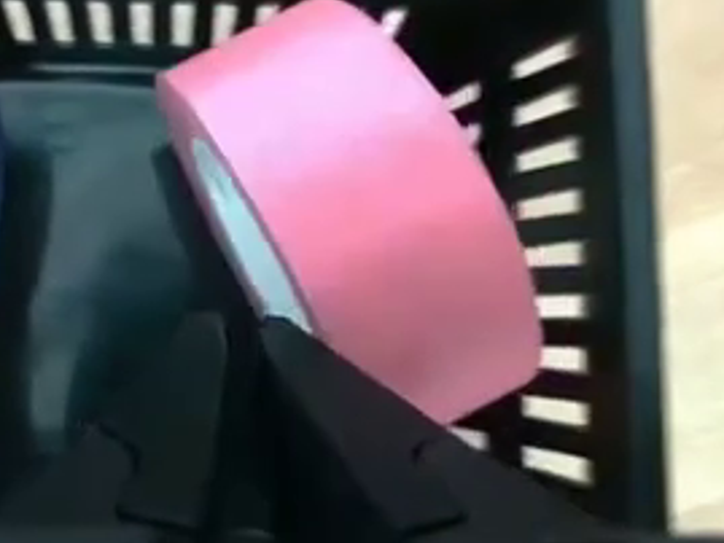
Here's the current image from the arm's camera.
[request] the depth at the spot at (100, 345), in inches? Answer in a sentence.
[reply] In camera coordinates, the spot at (100, 345) has a depth of 5.9 inches.
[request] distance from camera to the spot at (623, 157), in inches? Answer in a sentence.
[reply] The distance between the lens and the spot at (623, 157) is 4.6 inches.
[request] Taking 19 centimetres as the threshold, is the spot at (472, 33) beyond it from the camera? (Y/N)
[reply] N
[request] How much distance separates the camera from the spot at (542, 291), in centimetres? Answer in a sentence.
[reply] Relative to the camera, the spot at (542, 291) sits at a depth of 12.9 centimetres.
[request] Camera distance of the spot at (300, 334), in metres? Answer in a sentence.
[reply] The camera is separated from the spot at (300, 334) by 0.099 metres.
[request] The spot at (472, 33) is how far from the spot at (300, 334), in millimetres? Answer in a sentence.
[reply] Taking depth into account, the spot at (300, 334) and the spot at (472, 33) are 68 millimetres apart.
